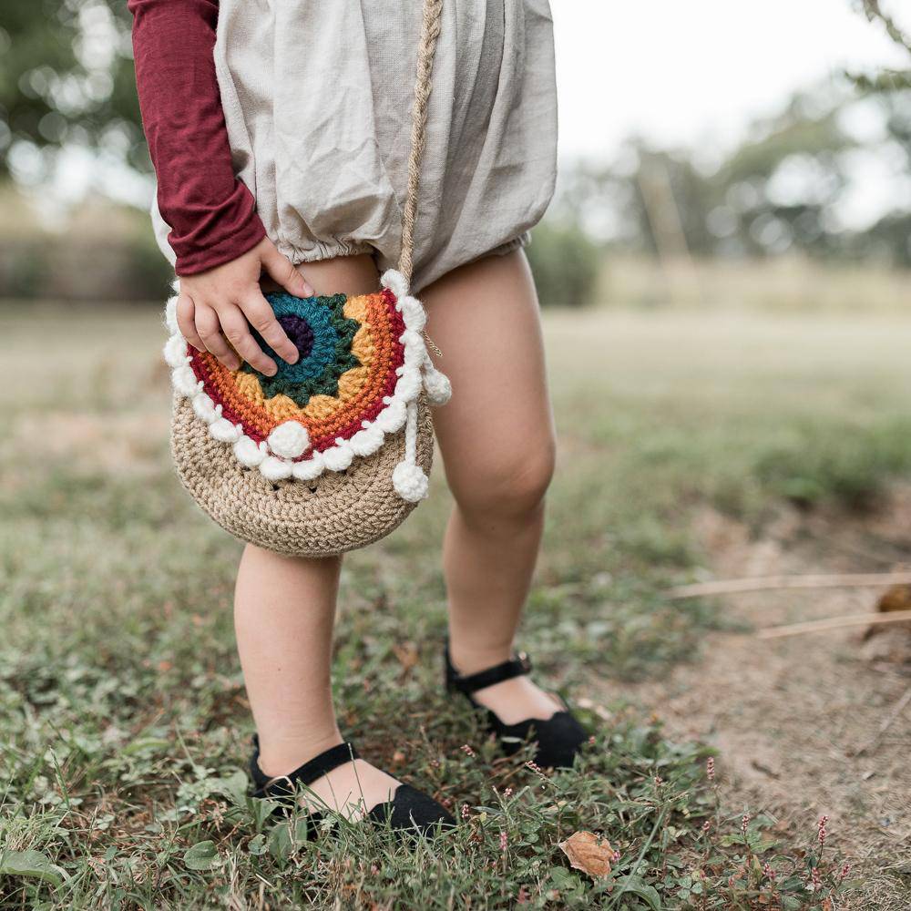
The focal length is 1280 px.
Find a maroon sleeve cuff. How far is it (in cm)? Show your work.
Location: (221, 249)
Edge pixels: (176, 271), (264, 228)
Size in pixels = √((264 − 176)² + (271 − 228)²) = 98 px
Physical size ≈ 6.2 cm
Distance = focal length × physical size ÷ size in pixels = 1280 × 6.2 ÷ 98 = 81.0 cm
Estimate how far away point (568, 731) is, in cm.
100.5
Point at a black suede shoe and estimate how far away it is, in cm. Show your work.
Location: (392, 811)
Edge pixels: (250, 767), (454, 822)
Size in pixels = √((454 − 250)² + (822 − 767)²) = 211 px
Physical size ≈ 14.7 cm
Distance = focal length × physical size ÷ size in pixels = 1280 × 14.7 ÷ 211 = 89.2 cm
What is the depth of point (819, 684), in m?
1.181
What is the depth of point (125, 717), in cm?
106.8
